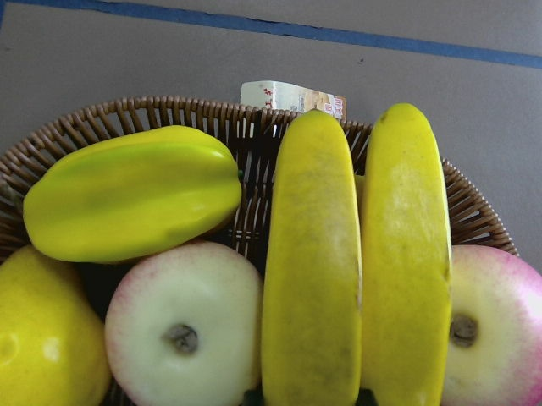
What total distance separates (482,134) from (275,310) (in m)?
0.226

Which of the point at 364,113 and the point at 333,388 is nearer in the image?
the point at 333,388

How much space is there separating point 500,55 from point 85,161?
0.298 m

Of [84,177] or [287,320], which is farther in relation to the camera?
[84,177]

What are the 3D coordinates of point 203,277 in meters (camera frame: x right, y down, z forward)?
(-0.029, 0.032, 0.166)

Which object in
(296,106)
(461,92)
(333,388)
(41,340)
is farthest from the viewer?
(461,92)

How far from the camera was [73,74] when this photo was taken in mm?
250

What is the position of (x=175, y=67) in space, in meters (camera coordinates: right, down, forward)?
(-0.064, -0.089, 0.259)

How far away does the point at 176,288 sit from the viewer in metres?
0.162

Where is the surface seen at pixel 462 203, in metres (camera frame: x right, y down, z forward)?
(0.111, 0.001, 0.228)

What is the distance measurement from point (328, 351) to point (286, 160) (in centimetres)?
7.2

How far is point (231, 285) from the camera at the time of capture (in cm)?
16.6

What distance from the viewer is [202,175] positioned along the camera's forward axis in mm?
183

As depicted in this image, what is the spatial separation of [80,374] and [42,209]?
73 mm

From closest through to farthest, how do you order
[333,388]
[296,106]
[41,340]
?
[333,388], [41,340], [296,106]

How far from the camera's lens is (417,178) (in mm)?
143

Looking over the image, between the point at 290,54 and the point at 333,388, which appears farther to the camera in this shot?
the point at 290,54

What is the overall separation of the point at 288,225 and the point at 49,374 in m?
0.110

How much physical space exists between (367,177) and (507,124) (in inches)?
7.57

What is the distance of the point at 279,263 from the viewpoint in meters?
0.139

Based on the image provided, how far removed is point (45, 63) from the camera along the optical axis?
248mm

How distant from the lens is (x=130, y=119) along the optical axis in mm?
213

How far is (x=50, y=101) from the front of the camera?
24.5 centimetres
